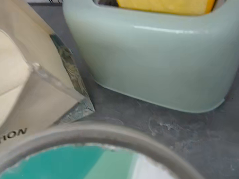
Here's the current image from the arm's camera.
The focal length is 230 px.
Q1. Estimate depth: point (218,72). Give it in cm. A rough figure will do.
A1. 27 cm

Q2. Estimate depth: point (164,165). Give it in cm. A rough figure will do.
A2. 6 cm

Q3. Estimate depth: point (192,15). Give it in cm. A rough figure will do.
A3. 25 cm

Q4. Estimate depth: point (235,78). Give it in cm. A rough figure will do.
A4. 37 cm

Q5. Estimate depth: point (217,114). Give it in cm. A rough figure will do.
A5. 35 cm

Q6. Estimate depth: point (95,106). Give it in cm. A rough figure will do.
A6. 41 cm

